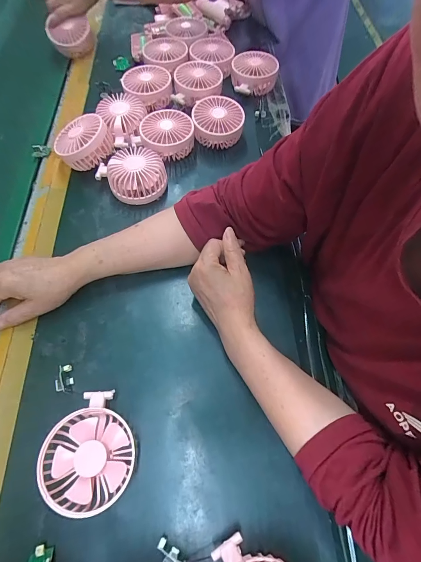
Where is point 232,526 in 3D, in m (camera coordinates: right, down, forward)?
(0.022, 0.241, 0.304)

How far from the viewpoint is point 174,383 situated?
14.39 inches

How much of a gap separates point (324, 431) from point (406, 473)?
0.216 feet

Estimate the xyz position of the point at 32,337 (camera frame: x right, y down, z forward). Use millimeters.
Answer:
(-221, 69, 383)

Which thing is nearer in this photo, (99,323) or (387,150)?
(387,150)

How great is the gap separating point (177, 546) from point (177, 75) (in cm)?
66.9

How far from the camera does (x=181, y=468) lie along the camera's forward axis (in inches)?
12.73

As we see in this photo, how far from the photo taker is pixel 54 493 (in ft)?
0.96

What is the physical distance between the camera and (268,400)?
31.5 cm

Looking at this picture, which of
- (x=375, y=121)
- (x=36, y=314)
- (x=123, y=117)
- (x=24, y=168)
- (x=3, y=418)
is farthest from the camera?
(x=24, y=168)

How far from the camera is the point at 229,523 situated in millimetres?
305

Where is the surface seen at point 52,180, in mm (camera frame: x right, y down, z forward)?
(-253, -161, 496)

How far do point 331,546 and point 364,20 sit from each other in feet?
9.34

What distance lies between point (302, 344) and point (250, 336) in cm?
9.2

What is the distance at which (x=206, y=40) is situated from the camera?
618 mm

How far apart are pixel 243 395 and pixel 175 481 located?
0.382ft

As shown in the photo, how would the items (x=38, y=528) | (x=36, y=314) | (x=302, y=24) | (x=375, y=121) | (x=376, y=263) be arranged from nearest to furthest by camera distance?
(x=375, y=121), (x=376, y=263), (x=38, y=528), (x=36, y=314), (x=302, y=24)

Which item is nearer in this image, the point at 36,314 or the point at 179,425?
the point at 179,425

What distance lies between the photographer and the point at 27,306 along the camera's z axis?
0.37 m

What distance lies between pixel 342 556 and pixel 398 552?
98 mm

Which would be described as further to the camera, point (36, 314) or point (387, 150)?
point (36, 314)

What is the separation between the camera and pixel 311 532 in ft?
0.99

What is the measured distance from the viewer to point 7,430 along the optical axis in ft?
1.09
